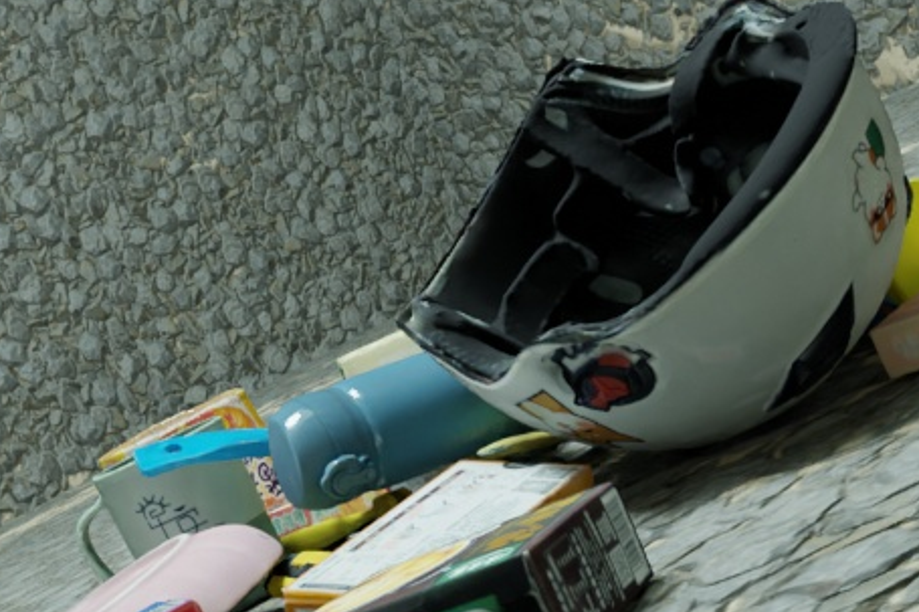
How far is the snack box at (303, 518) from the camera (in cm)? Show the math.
Opposite edges: (261, 496), (439, 473)
True span across the line of sight ≈ 11.1 cm
Span in the image = √((439 − 261)² + (496 − 473)²) = 179 px
Focal length ≈ 1850 px
Distance from the camera = focal length × true span ÷ span in the image = 1850 × 11.1 ÷ 179 = 114.7 cm
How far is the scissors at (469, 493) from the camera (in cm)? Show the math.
Opposite edges: (371, 524), (569, 468)
True span across the line of sight ≈ 11.2 cm
Span in the image = √((569 − 371)² + (524 − 468)²) = 206 px
Distance from the camera = focal length × true span ÷ span in the image = 1850 × 11.2 ÷ 206 = 100.6 cm
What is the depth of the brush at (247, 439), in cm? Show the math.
Opposite edges: (133, 452), (556, 442)
True span across the line of sight ≈ 23.8 cm
Span in the image = √((556 − 133)² + (452 − 442)²) = 423 px
Distance from the camera = focal length × true span ÷ span in the image = 1850 × 23.8 ÷ 423 = 104.1 cm
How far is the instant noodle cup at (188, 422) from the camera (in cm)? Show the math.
Opposite edges: (96, 462), (288, 506)
True span across the line of sight ≈ 13.3 cm
Span in the image = √((288 − 96)² + (506 − 462)²) = 197 px
Distance from the camera = focal length × true span ÷ span in the image = 1850 × 13.3 ÷ 197 = 124.9 cm
